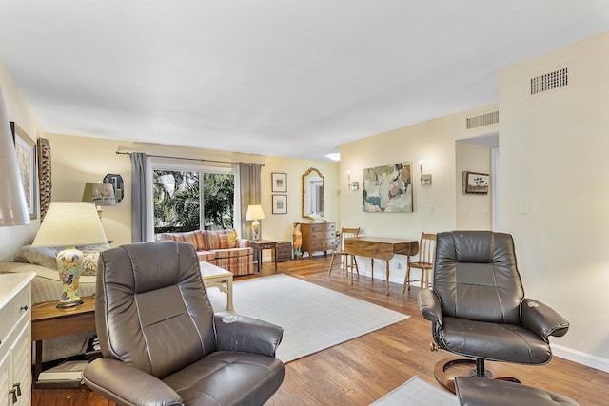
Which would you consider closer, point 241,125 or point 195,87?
point 195,87

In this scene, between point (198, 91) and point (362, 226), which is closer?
point (198, 91)

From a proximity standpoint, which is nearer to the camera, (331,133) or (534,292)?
(534,292)

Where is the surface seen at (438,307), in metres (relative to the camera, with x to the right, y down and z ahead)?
(0.92, 0.72, 2.05)

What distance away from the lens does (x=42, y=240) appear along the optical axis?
72.7 inches

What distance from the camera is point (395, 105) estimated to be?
3506 mm

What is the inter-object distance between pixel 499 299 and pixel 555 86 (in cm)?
179

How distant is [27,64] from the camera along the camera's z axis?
7.84ft

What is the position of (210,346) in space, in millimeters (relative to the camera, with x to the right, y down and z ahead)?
(-545, 835, 1735)

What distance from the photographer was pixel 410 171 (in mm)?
4488

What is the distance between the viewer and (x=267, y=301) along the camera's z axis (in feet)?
12.6

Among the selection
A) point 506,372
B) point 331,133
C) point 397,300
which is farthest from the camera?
point 331,133

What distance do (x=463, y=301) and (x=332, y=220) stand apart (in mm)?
5535

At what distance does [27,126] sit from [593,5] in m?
4.92

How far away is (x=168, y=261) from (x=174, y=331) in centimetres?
40

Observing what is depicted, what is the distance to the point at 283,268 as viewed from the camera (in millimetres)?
5875

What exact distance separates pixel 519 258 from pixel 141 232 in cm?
528

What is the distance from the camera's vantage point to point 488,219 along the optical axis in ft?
14.2

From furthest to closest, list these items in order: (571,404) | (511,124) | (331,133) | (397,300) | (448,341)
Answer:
(331,133) > (397,300) > (511,124) > (448,341) > (571,404)

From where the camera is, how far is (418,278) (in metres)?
4.42

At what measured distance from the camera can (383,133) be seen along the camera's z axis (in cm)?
489

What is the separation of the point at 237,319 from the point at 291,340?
3.83 ft

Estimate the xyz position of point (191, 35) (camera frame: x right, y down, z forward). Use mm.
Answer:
(-772, -1147, 2045)
